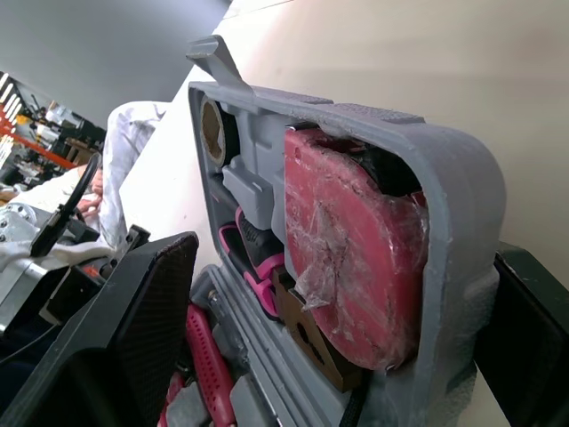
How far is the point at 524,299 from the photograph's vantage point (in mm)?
62

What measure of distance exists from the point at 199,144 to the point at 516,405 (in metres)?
0.180

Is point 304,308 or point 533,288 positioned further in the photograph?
point 304,308

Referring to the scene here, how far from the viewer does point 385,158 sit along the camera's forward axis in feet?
0.228

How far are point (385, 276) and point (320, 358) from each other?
0.073 meters

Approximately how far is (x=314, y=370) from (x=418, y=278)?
0.336 feet

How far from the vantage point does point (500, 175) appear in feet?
0.199

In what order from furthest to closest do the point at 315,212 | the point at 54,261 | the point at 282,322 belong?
the point at 54,261 > the point at 282,322 > the point at 315,212

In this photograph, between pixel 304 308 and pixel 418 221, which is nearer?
pixel 418 221

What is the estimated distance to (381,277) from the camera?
0.066 meters

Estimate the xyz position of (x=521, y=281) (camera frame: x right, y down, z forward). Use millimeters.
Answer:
(44, 12, 64)

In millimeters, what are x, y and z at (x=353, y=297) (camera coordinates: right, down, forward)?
(15, 19, 79)

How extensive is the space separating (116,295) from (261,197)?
0.277 ft

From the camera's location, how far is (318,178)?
0.268 feet

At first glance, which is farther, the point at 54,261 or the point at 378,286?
the point at 54,261

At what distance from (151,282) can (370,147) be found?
2.06 inches

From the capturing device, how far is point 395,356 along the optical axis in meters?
0.071

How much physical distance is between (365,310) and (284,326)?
107 millimetres

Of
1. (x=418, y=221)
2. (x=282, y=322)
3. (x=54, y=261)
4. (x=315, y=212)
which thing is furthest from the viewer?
(x=54, y=261)

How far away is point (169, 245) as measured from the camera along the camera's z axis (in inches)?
3.29

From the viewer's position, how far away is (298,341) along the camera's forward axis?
140 mm

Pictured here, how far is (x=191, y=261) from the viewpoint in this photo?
99 millimetres

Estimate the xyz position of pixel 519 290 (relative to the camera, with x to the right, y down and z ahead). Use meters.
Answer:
(0.043, 0.014, 0.063)
